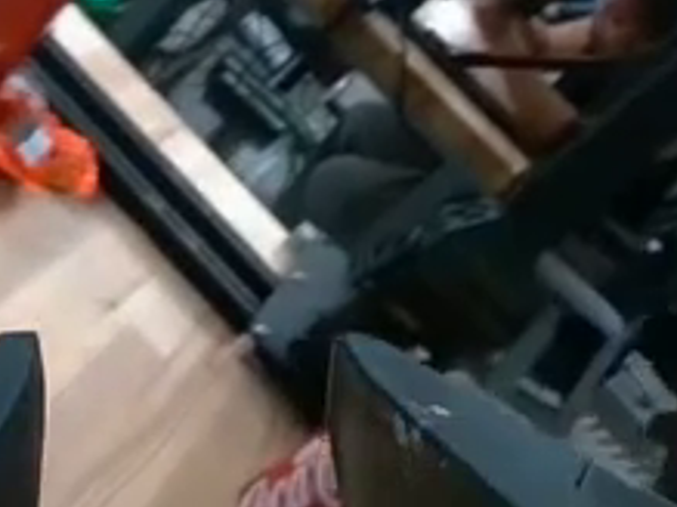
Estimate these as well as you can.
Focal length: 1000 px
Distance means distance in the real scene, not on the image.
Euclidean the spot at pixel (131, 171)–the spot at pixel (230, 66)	210.6 centimetres
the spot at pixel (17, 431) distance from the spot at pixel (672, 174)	61.6 centimetres
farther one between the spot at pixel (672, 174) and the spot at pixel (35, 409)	The spot at pixel (672, 174)
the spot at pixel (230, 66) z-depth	277.0 centimetres
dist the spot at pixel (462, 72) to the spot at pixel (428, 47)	7.6 centimetres
